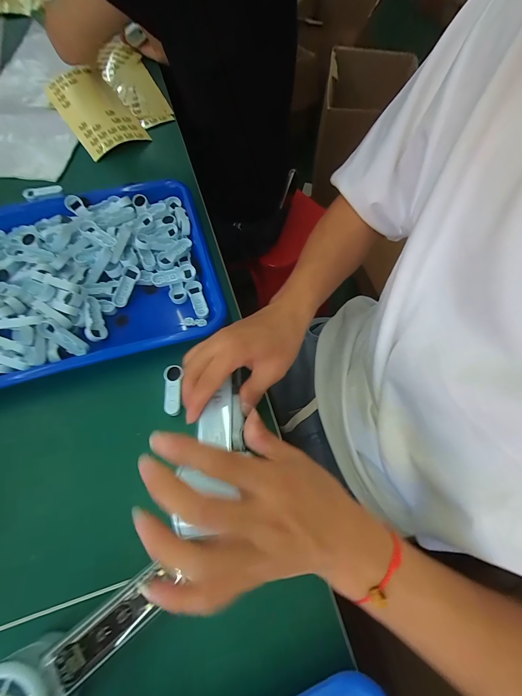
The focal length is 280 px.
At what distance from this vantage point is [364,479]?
0.321 meters

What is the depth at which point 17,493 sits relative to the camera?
0.242m

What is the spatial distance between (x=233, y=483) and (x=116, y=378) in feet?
0.657

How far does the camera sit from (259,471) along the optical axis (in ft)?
0.536

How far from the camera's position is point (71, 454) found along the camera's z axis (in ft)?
0.873

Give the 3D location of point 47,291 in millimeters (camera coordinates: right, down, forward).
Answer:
(-227, -60, 302)

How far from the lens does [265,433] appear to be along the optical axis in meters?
0.218

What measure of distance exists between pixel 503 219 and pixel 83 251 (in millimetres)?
381

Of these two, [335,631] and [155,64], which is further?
[155,64]

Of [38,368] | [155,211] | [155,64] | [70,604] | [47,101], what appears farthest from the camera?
[155,64]

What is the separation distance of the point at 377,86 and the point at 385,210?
69.83 inches

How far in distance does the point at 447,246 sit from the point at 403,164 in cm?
10.9

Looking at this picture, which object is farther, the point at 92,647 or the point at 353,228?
the point at 353,228

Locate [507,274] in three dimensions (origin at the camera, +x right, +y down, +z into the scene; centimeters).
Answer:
(15.0, -4.5, 17.3)

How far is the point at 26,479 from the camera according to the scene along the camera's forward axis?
0.248 m

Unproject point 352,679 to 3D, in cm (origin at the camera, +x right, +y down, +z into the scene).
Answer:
(6.2, 22.6, 19.3)

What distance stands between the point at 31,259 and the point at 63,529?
0.282 meters

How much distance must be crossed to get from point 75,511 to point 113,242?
27.6 centimetres

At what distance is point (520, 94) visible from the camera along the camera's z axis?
0.516 ft

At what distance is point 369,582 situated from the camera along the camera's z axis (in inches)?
6.97

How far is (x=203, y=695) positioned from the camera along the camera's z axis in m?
0.211

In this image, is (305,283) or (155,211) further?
(155,211)

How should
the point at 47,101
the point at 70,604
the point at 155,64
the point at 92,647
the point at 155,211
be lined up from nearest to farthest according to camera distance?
the point at 92,647 < the point at 70,604 < the point at 155,211 < the point at 47,101 < the point at 155,64
